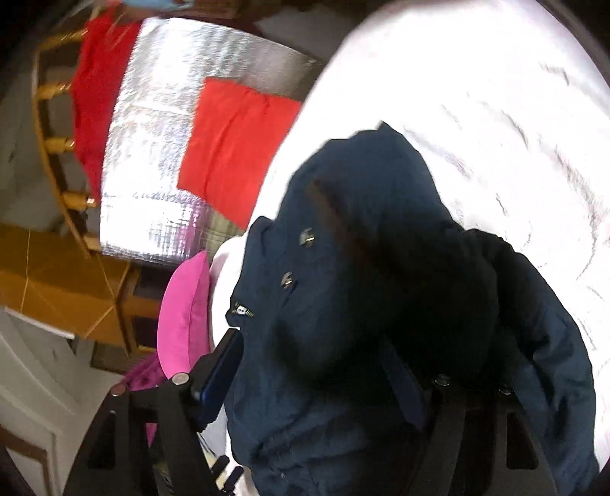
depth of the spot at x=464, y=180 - 122 mm
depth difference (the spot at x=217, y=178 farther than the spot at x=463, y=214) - 492 mm
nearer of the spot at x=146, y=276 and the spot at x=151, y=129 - the spot at x=151, y=129
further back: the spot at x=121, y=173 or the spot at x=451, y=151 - the spot at x=121, y=173
